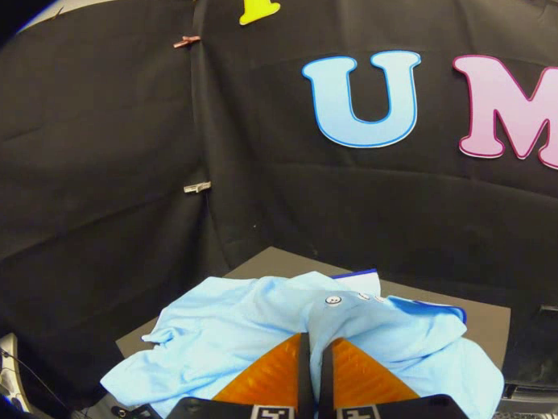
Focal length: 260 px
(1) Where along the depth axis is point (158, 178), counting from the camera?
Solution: 33 in
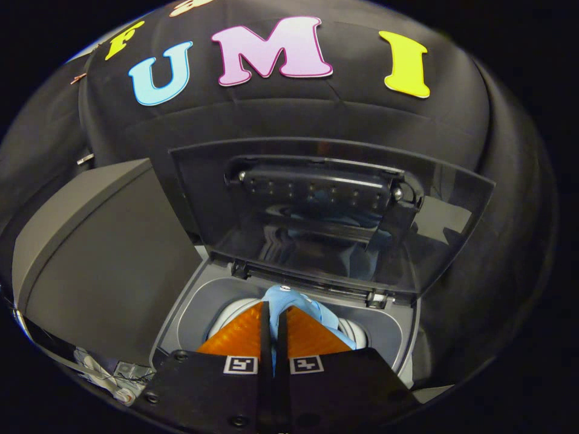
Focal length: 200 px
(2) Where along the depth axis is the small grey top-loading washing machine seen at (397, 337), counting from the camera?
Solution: 8 in
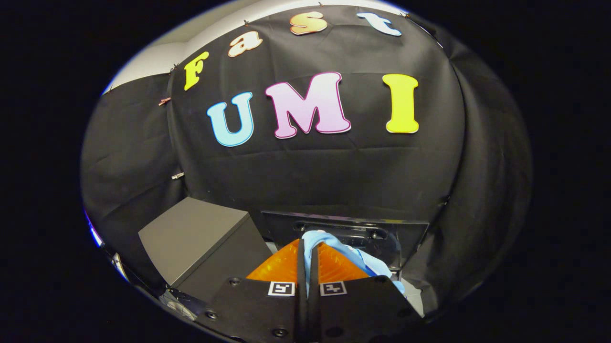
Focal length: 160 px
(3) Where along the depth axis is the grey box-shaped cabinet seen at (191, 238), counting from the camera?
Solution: 10 in
